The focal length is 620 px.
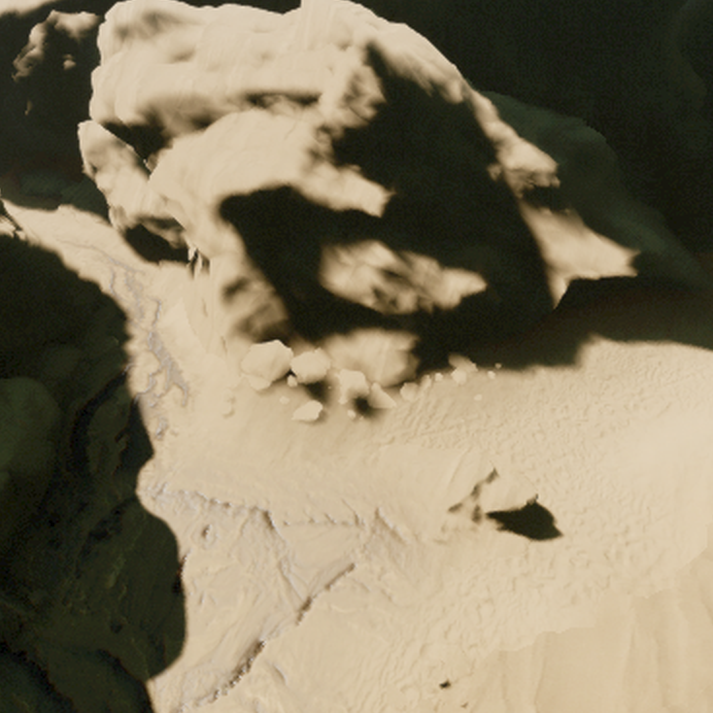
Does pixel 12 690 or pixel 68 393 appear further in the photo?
pixel 68 393

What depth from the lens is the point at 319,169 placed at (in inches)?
895

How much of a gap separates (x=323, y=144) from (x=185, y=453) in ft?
40.4

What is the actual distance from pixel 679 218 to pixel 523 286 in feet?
42.6

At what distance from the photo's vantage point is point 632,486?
20285 mm

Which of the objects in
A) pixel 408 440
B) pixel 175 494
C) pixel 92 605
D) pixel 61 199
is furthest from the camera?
pixel 61 199

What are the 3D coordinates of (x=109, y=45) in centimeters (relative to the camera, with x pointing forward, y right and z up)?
(2445, -1006, 1267)

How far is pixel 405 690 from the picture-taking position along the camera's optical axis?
47.9 feet

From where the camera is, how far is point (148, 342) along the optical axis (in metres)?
24.8

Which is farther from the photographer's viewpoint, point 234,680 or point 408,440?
point 408,440

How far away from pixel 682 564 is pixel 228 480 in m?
13.3

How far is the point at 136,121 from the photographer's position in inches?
903

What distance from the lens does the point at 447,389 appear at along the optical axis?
2297 cm

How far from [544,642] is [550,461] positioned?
280 inches

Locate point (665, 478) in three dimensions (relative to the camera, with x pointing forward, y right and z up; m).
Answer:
(20.26, 9.79, -3.84)

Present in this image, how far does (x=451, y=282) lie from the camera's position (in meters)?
23.7

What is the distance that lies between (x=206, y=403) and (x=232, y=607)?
744 centimetres

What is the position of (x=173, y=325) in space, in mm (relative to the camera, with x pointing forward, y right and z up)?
(25666, -7649, 1346)

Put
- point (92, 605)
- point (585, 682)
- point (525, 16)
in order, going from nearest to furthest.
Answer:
point (585, 682)
point (92, 605)
point (525, 16)

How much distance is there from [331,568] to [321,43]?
18748mm

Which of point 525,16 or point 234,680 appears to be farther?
point 525,16

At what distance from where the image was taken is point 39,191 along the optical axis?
35926mm

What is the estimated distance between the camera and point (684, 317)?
92.4 ft
